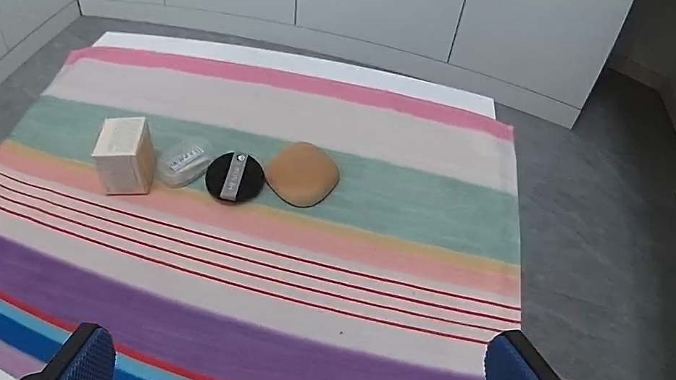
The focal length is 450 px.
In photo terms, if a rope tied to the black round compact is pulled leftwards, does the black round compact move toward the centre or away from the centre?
Away from the centre
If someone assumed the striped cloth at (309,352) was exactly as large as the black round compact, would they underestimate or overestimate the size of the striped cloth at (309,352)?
Underestimate
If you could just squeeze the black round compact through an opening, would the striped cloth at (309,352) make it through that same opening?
No
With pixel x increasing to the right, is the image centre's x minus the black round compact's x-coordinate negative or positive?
Positive
